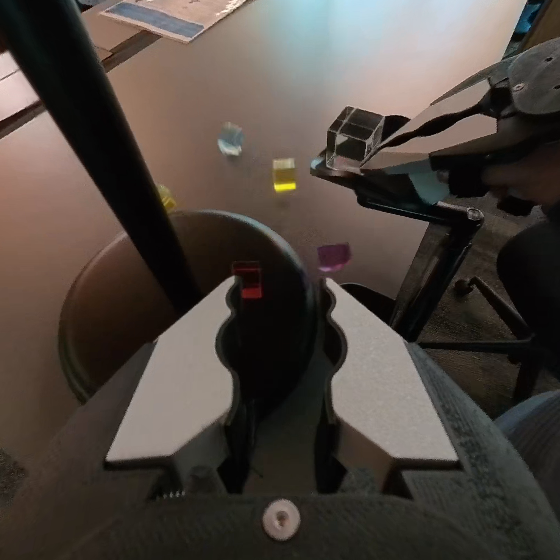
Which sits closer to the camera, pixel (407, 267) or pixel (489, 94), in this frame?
Pixel (489, 94), it seems.
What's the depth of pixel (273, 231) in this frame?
About 37.1 centimeters from the camera.
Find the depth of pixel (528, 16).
It's roughly 204.0 centimeters from the lens.
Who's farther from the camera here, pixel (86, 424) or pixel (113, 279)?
It's pixel (113, 279).
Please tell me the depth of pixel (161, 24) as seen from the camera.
It's about 64.4 centimeters away.
